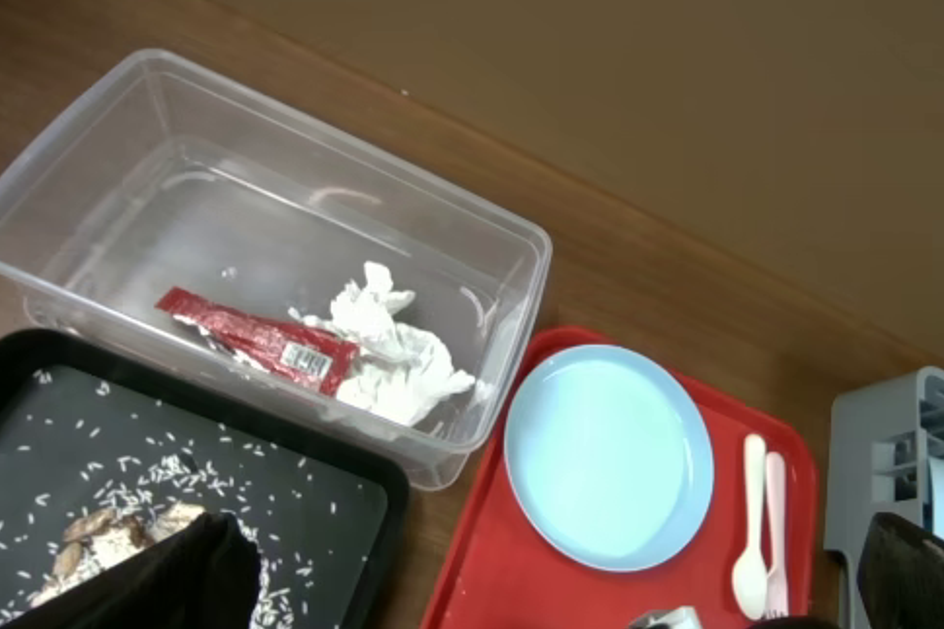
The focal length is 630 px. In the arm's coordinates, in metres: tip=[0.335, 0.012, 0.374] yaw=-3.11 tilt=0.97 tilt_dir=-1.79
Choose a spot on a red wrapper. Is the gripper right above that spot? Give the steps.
Red wrapper: at (300, 353)
Spot straight below the gripper: (361, 614)
Offset right in the image: about -0.067 m
Offset up in the image: about 0.165 m
Image right, in the arm's axes = (cos(yaw), sin(yaw)) = (cos(-3.11), sin(-3.11)) = (-1.000, -0.032)
Image up, in the arm's axes = (-sin(yaw), cos(yaw)) = (0.032, -1.000)
Move = offset right * image right + offset up * image up = -0.067 * (-1.000, -0.032) + 0.165 * (0.032, -1.000) = (0.072, -0.163) m
Target = tip + move = (0.335, 0.012) + (0.072, -0.163) = (0.407, -0.151) m
Distance to move = sqrt(0.072^2 + (-0.163)^2) = 0.178 m
Lined up (within 0.02 m)? 0.178 >= 0.02, so no
